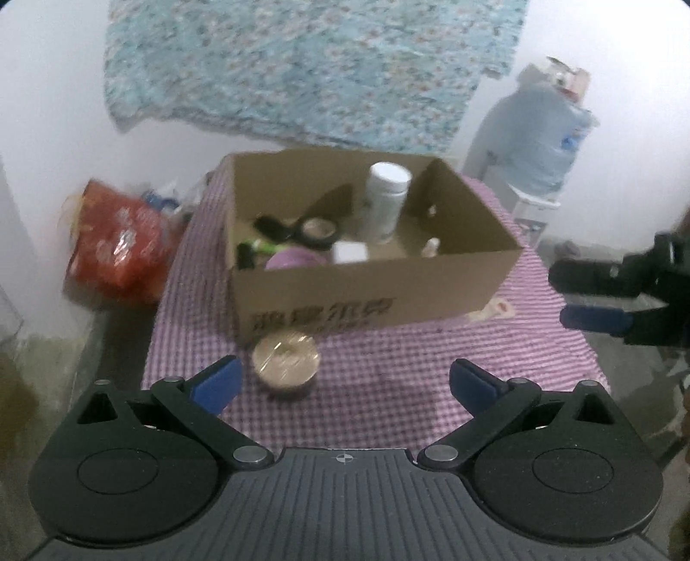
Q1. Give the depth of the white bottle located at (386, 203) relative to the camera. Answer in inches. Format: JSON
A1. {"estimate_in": 15}

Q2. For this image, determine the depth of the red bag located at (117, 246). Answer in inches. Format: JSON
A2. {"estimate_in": 23}

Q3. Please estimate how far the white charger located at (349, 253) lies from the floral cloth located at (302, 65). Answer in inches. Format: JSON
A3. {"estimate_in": 29}

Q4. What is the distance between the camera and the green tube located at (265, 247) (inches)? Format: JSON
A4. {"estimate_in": 15}

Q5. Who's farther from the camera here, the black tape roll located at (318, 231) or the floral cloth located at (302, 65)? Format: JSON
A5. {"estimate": "floral cloth"}

